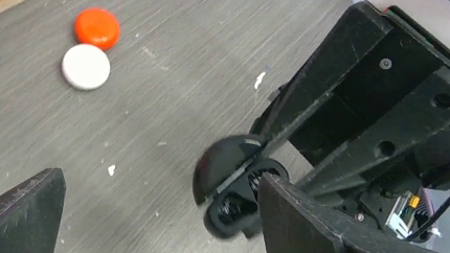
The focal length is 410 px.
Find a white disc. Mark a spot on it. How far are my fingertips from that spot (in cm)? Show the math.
Where the fingertips would meet: at (159, 179), depth: about 14.9 cm
White disc: at (85, 65), depth: about 42.5 cm
Ahead = object depth - fingertip depth = 42.5 - 14.9 = 27.6 cm
Right of the fingertips: about -8.1 cm
Down from the fingertips: about -8.6 cm
Total distance = sqrt(ahead^2 + right^2 + down^2) = sqrt(27.6^2 + (-8.1)^2 + (-8.6)^2) = 30.0 cm
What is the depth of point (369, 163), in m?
0.20
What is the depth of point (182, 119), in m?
0.46
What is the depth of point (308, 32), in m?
0.60
